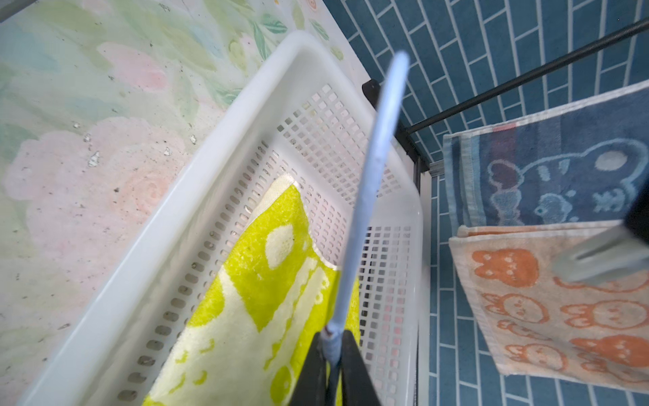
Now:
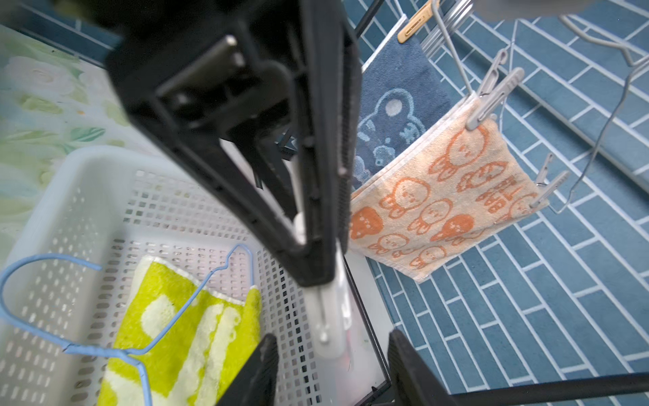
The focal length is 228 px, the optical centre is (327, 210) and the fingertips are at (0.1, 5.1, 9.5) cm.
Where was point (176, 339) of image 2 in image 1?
[282, 276]
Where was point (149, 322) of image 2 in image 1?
[272, 246]
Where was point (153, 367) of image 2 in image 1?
[258, 295]
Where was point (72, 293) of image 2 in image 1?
[229, 175]
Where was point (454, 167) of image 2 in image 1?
out of view
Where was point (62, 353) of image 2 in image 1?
[199, 229]
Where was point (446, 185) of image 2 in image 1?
out of view
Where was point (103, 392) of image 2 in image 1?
[213, 290]
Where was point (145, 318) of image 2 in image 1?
[270, 239]
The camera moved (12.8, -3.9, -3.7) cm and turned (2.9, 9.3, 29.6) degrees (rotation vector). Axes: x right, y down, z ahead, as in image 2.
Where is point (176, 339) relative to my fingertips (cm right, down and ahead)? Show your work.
Match in image 1: (282, 276)
Lens distortion: small
Without the rotation = (282, 276) rotated by (-2.9, -9.3, -29.6) degrees = (287, 315)
Disparity in x = 287 − 176 = 111 px
Pixels from centre = 287 − 327 = -40 px
Depth = (focal length × move right − pixels from centre × move ahead) ÷ disparity = (228 × 12.8 − (-40) × (-3.7)) ÷ 111 = (2918.4 − 148) ÷ 111 = 2770.4 ÷ 111 = 25.0 cm
Right of the camera ≈ -16.7 cm
Down from the camera ≈ 13.2 cm
From the fingertips = (right, down, depth) − fingertips = (-16.7, 13.2, 25.0) − (0.1, 5.1, 9.5) = (-16.8, 8.1, 15.5) cm
Between the fingers? no
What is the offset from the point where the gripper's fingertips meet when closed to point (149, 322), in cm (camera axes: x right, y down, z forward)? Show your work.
Match in image 1: (272, 246)
Lens distortion: small
Without the rotation = (272, 246) rotated by (-2.9, -9.3, -29.6) degrees = (262, 293)
Disparity in x = 262 − 149 = 113 px
Pixels from centre = 262 − 327 = -65 px
Depth = (focal length × move right − pixels from centre × move ahead) ÷ disparity = (228 × 12.8 − (-65) × (-3.7)) ÷ 113 = (2918.4 − 240.5) ÷ 113 = 2677.9 ÷ 113 = 23.7 cm
Right of the camera ≈ -18.6 cm
Down from the camera ≈ 10.9 cm
From the fingertips = (right, down, depth) − fingertips = (-18.6, 10.9, 23.7) − (0.1, 5.1, 9.5) = (-18.7, 5.8, 14.2) cm
Between the fingers? no
